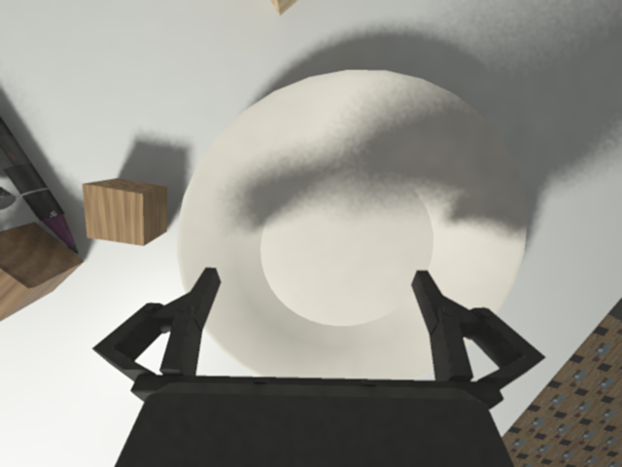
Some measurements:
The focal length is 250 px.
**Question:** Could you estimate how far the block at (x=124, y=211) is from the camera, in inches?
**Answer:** 5.1 in.

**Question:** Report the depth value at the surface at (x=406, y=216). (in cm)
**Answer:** 15.6 cm.

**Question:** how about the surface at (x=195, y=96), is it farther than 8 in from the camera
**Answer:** Nope.

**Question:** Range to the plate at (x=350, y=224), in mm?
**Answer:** 156 mm.

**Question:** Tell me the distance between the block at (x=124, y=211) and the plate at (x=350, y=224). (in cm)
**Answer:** 12.3 cm.

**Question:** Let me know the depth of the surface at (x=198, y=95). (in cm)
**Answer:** 13.4 cm.

